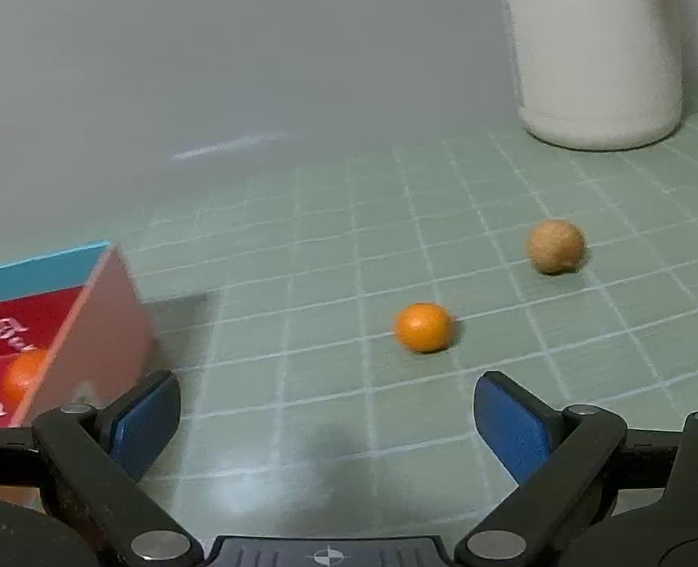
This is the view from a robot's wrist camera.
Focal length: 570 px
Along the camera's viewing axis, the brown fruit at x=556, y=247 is 25.6 cm out.
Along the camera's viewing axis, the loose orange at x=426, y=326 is 23.8 cm out.
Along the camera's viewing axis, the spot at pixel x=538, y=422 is 10.8 cm out.
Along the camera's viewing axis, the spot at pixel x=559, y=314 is 24.6 cm out.
